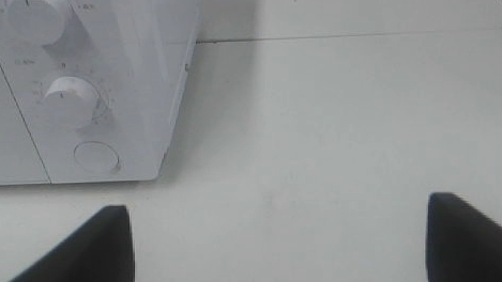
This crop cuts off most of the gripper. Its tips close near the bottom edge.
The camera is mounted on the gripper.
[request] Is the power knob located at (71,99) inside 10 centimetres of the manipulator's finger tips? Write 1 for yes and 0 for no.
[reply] 0
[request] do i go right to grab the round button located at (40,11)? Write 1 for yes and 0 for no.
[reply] 0
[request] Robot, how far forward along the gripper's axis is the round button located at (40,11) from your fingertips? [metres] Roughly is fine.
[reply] 0.25 metres
